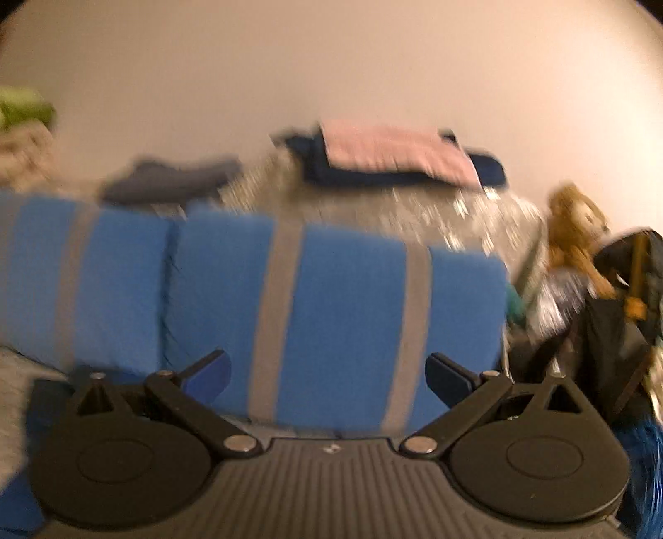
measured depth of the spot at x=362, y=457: 0.056 meters
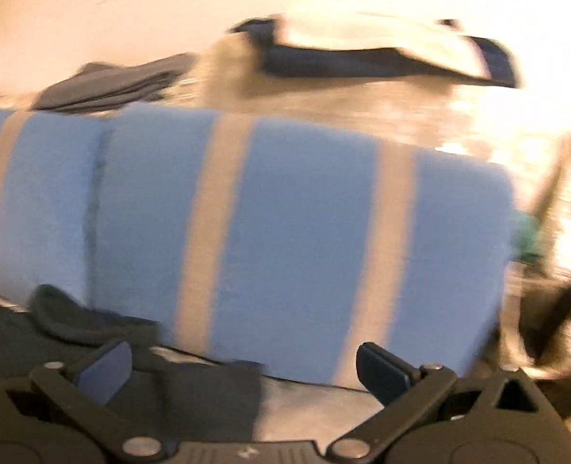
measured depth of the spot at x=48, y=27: 0.681 meters
